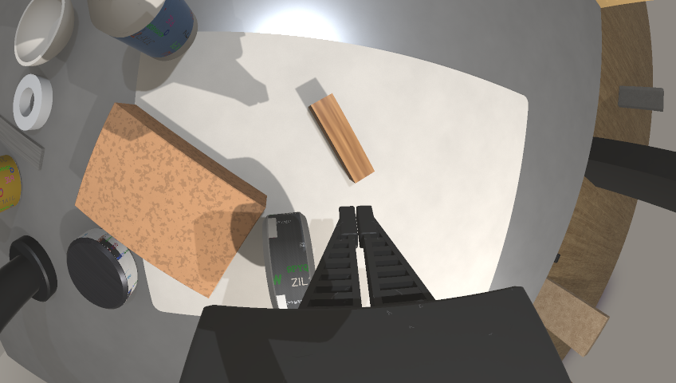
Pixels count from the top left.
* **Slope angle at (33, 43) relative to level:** 62°
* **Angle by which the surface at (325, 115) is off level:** 0°
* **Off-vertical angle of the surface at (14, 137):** 90°
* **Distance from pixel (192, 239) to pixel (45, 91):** 240mm
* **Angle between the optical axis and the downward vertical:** 19°
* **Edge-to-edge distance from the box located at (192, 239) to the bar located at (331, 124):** 74mm
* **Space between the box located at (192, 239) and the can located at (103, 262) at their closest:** 25mm
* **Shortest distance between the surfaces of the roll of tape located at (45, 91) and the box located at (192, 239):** 109mm
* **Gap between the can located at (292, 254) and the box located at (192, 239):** 4mm
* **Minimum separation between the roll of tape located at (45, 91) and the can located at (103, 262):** 133mm
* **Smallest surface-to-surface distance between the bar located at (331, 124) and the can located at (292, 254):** 53mm
